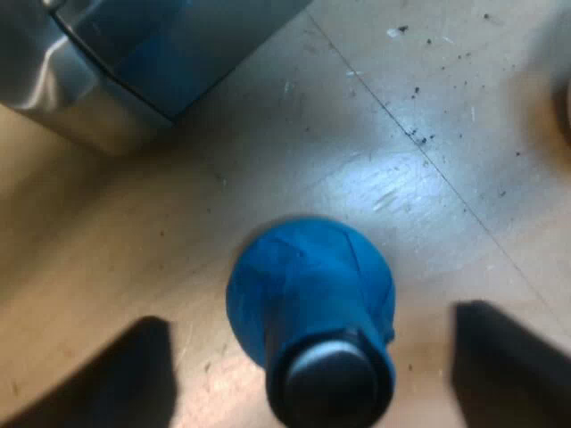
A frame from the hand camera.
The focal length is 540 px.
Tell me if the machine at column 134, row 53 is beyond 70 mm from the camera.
yes
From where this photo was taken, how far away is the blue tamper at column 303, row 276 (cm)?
13.1
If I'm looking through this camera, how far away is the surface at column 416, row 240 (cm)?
16.5
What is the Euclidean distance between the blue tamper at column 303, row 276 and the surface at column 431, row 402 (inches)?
2.9
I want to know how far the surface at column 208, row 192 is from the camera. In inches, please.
6.3
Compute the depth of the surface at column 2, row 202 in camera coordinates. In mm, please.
157
